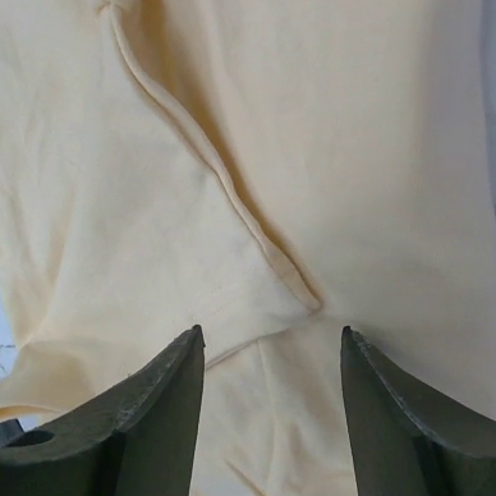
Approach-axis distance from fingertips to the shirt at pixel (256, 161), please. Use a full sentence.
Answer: The fingertips would come level with the shirt at pixel (256, 161) after a forward move of 47 millimeters.
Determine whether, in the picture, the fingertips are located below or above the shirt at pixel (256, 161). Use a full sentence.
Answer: The fingertips appear below the shirt at pixel (256, 161) in the picture.
